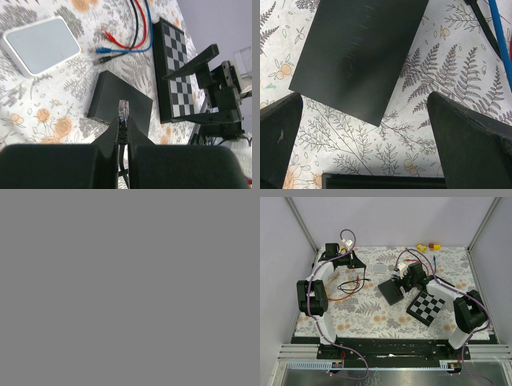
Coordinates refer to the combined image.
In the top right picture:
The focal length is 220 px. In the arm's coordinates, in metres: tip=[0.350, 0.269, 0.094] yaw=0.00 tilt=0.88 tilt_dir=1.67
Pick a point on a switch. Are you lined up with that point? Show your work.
Switch: at (367, 31)
Spot straight below the gripper: (373, 88)
Gap right in the image ~ -0.006 m
Gap up in the image ~ 0.054 m
Image right, in the arm's axes = (cos(yaw), sin(yaw)) = (cos(0.00), sin(0.00)) = (1.000, 0.000)
Image up, in the arm's axes = (-sin(yaw), cos(yaw)) = (0.000, 1.000)
Move = gap right * image right + gap up * image up = -0.006 * (1.000, 0.000) + 0.054 * (0.000, 1.000) = (-0.006, 0.054) m
New position = tip + move = (0.350, 0.269) + (-0.006, 0.054) = (0.344, 0.323) m
Distance to move = sqrt((-0.006)**2 + 0.054**2) = 0.054 m
Lined up (within 0.02 m)? 0.054 >= 0.02, so no
